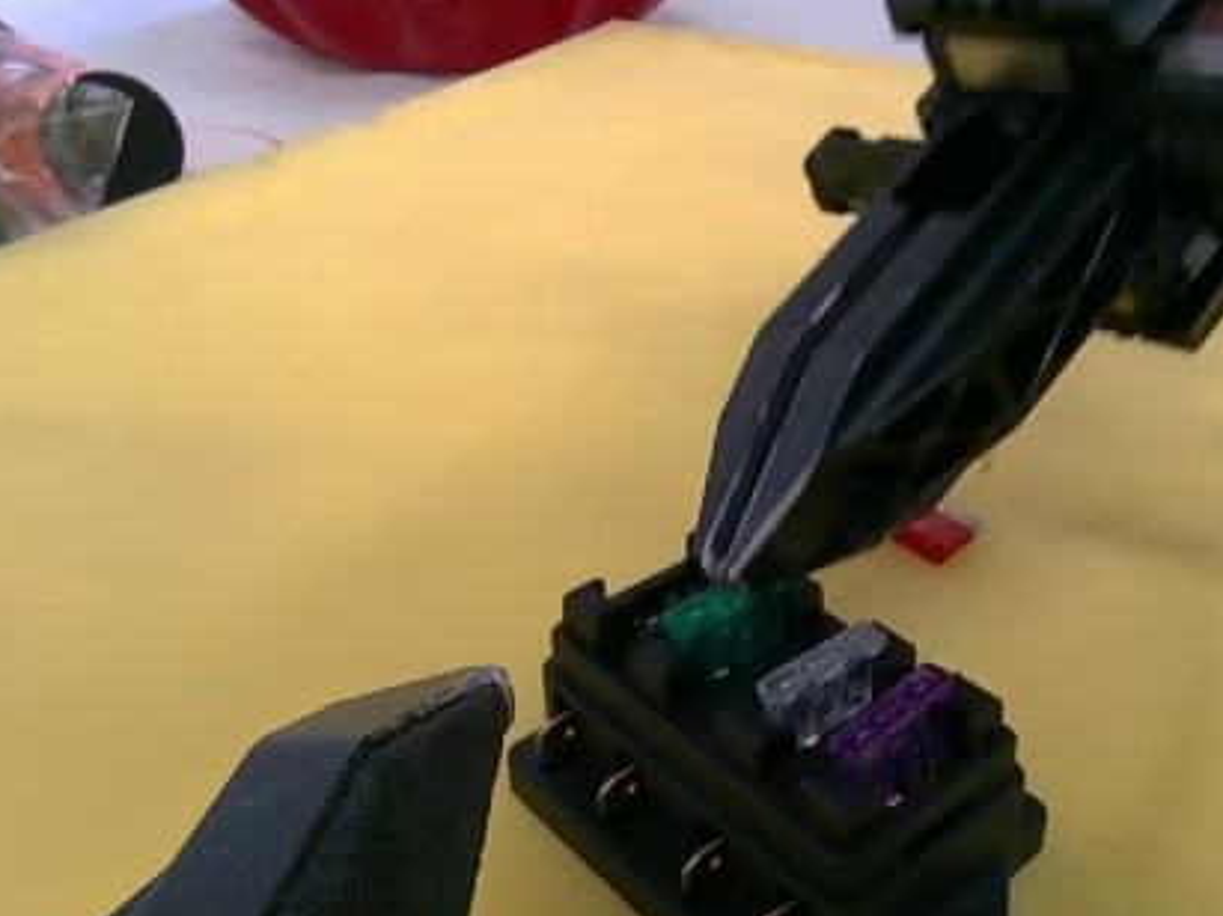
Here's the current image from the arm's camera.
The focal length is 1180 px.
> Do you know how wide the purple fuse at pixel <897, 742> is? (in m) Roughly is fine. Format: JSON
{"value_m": 0.01}
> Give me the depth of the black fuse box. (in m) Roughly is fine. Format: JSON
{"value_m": 0.14}
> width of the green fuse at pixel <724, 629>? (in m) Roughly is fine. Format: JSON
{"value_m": 0.01}
